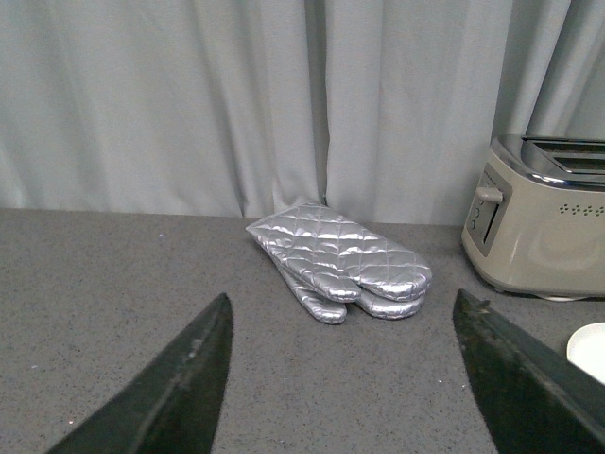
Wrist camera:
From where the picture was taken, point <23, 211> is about 0.69 m away.
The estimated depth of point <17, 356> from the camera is 0.42 m.
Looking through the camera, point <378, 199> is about 0.67 m away.
